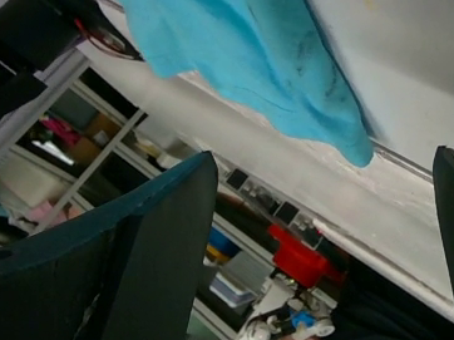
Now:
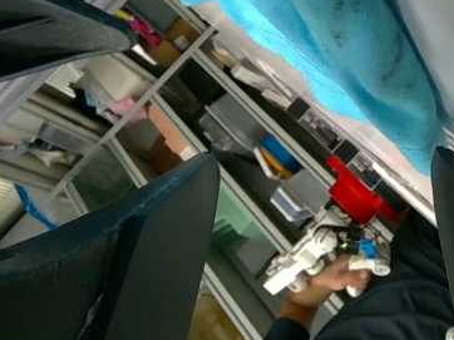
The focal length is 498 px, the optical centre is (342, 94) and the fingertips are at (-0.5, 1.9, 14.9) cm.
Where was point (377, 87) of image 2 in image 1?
[323, 102]
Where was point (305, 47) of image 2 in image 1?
[271, 87]
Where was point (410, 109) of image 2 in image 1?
[344, 117]
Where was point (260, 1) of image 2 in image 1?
[242, 59]
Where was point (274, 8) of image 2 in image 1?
[251, 63]
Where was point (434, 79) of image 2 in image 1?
[356, 96]
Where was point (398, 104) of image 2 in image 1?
[336, 115]
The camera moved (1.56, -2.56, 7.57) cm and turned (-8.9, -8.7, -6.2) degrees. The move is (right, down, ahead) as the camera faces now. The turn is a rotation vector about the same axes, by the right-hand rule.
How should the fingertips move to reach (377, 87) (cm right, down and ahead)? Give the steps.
Match in image 1: (323, 102)
Lens distortion: small
Corrected for the turn = (323, 102) rotated by (8.9, 8.7, 6.2) degrees = (403, 26)
Disparity in y = 26 - 87 = -61 px
Pixels from centre = 26 - 94 = -68 px
Depth = (focal length * move down - pixels from centre * move ahead) / disparity = (498 * (-2.56) - (-68) * 7.57) / (-61) = (-1274.88 - (-514.76)) / (-61) = -760.12 / (-61) = 12.5 cm
Right of the camera = (x - centre x) * depth / focal length = (377 - 342) * 12.5 / 498 = 0.9 cm
Down from the camera = (y - centre y) * depth / focal length = (87 - 94) * 12.5 / 498 = -0.2 cm
Offset = (right, down, depth) - fingertips = (0.9, -0.2, 12.5) - (-0.5, 1.9, 14.9) = (1.4, -2.1, -2.4) cm
Is that point where the fingertips would close? no
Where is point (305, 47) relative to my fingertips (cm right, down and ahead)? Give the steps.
Match in image 1: (271, 87)
Lens distortion: small
Corrected for the turn = (271, 87) rotated by (8.9, 8.7, 6.2) degrees = (352, 6)
Disparity in x = 352 - 305 = 47 px
Pixels from centre = 352 - 342 = 10 px
Depth = (focal length * move right - pixels from centre * move ahead) / disparity = (498 * 1.56 - 10 * 7.57) / 47 = (776.88 - 75.7) / 47 = 701.18 / 47 = 14.9 cm
Right of the camera = (x - centre x) * depth / focal length = (305 - 342) * 14.9 / 498 = -1.1 cm
Down from the camera = (y - centre y) * depth / focal length = (47 - 94) * 14.9 / 498 = -1.4 cm
Offset = (right, down, depth) - fingertips = (-1.1, -1.4, 14.9) - (-0.5, 1.9, 14.9) = (-0.6, -3.3, 0.0) cm
Is that point where the fingertips would close? no
